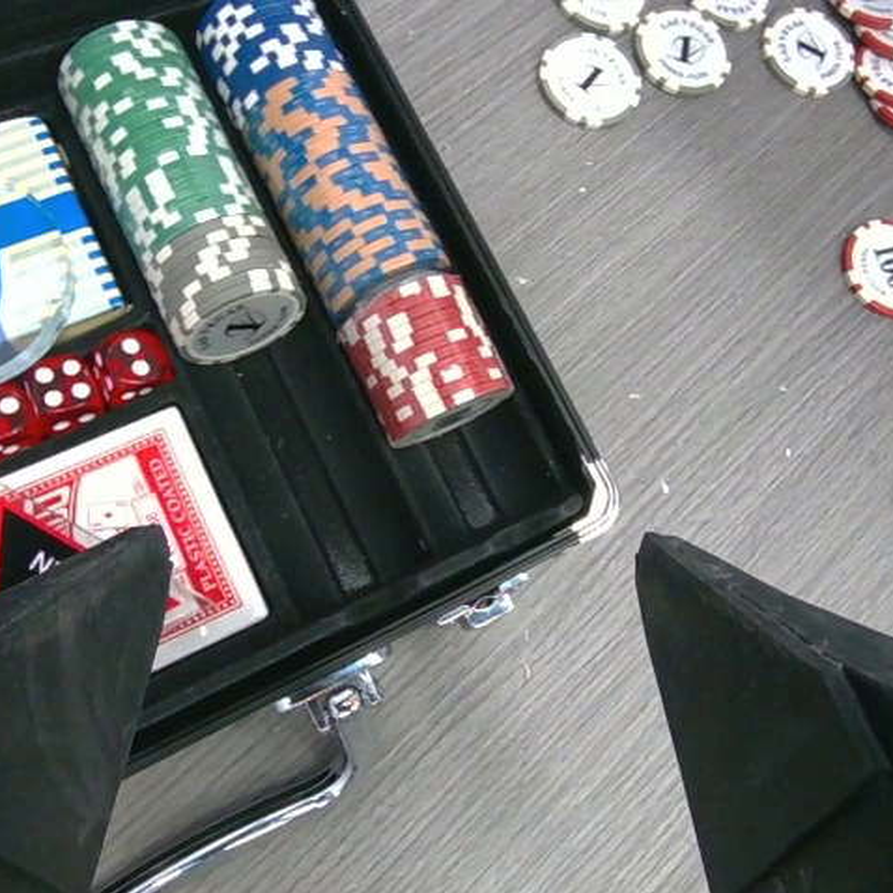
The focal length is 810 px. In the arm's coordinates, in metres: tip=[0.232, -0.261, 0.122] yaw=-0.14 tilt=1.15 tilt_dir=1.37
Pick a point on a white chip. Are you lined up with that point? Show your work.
White chip: at (680, 51)
Where the gripper would land if lowered straight down: (363, 590)
Gap right in the image ≈ 0.122 m
Gap up in the image ≈ 0.212 m
Image right, in the arm's axes = (cos(yaw), sin(yaw)) = (cos(-0.14), sin(-0.14)) = (0.990, -0.140)
Image up, in the arm's axes = (-sin(yaw), cos(yaw)) = (0.140, 0.990)
Move = gap right * image right + gap up * image up = 0.122 * (0.990, -0.140) + 0.212 * (0.140, 0.990) = (0.150, 0.193) m
New position = tip + move = (0.232, -0.261) + (0.150, 0.193) = (0.382, -0.068) m
Distance to move = sqrt(0.150^2 + 0.193^2) = 0.244 m
Lined up (within 0.02 m)? 0.244 >= 0.02, so no
